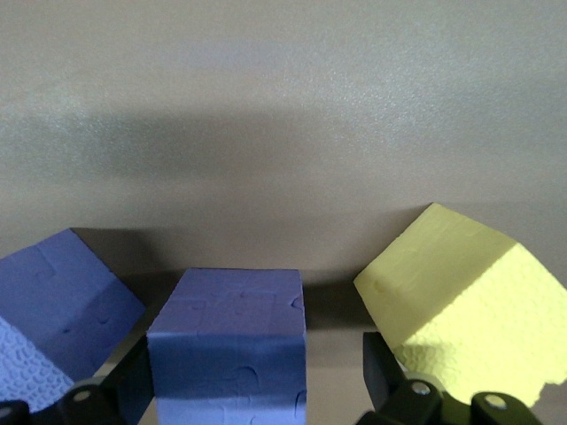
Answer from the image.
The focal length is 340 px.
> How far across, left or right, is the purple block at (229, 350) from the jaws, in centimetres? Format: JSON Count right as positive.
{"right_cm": -1.1}
